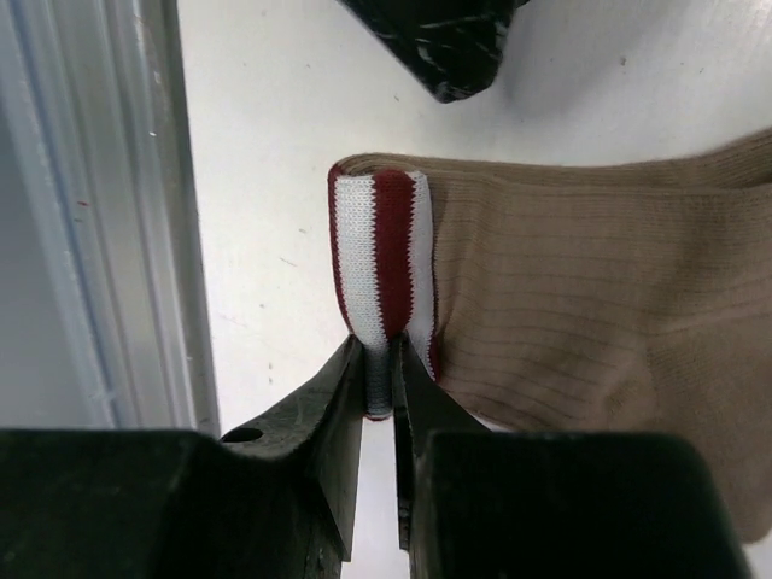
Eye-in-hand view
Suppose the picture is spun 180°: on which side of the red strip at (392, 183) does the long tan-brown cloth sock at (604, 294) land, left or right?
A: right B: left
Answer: B
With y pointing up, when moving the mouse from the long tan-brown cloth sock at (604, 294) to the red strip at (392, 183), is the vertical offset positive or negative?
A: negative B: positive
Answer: B
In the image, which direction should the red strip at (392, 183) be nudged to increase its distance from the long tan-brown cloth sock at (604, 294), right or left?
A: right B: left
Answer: B
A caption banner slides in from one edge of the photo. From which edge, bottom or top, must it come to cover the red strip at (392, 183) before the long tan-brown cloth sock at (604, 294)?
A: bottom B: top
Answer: B
